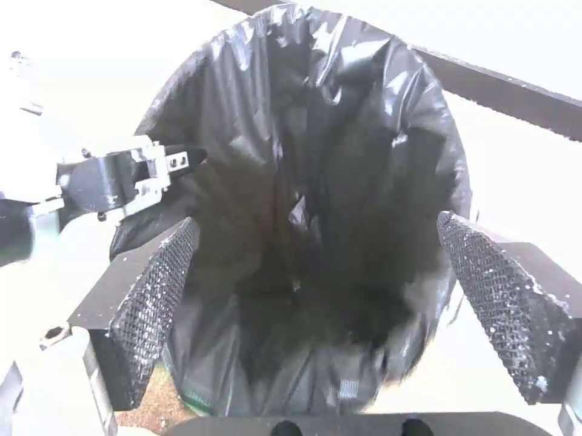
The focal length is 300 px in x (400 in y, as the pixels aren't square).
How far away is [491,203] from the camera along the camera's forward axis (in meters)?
0.457

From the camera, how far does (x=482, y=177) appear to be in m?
0.467

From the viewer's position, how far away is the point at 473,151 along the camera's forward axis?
1.574 feet
